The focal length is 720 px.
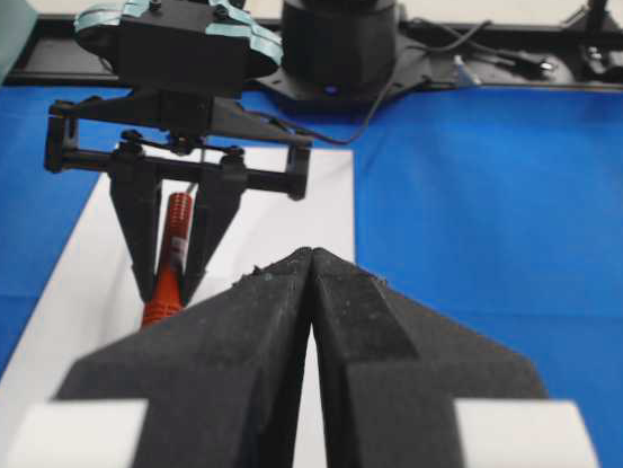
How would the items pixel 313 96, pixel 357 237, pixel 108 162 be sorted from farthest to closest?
pixel 313 96 → pixel 357 237 → pixel 108 162

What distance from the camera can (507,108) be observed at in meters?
0.716

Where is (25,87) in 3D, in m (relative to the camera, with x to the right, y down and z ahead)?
(-0.295, -0.151, 0.735)

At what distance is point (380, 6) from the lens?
70.1 centimetres

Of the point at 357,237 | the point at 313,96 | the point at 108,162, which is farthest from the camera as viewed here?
the point at 313,96

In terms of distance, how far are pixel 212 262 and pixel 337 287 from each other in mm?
428

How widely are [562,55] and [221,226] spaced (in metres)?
0.555

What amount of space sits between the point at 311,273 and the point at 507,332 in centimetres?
38.2

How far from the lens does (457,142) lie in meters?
0.665

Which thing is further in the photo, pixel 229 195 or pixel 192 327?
pixel 229 195

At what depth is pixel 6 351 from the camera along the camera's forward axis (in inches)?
17.41

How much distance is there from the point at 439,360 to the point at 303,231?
1.593ft

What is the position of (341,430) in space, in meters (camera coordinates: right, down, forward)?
(0.003, 0.017, 0.064)

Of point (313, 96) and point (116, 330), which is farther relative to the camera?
point (313, 96)

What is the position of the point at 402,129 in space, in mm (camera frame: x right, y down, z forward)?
(87, -100, 683)

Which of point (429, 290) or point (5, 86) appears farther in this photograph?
point (5, 86)

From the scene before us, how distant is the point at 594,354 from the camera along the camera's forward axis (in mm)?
458

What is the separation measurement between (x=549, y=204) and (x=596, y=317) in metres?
0.131

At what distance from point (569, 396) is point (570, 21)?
562 mm

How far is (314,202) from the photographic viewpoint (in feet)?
1.912

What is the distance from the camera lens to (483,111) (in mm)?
716

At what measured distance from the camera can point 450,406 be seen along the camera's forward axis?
0.056 m

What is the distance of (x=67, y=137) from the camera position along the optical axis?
0.409 meters
